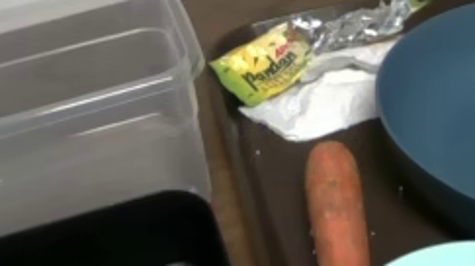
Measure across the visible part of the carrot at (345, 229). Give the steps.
Real size: about 2.4 cm
Edges: (314, 234), (366, 226)
Apparent size = sqrt((366 - 314)^2 + (234 - 226)^2) = 53 px
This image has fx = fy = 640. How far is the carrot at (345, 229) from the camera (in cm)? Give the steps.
Distance = focal length * real size / apparent size = 640 * 2.4 / 53 = 29.0 cm
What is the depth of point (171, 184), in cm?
32.5
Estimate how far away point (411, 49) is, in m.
0.376
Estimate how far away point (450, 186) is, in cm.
27.0
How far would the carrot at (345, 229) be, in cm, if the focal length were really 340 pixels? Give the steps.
Distance = focal length * real size / apparent size = 340 * 2.4 / 53 = 15.4 cm
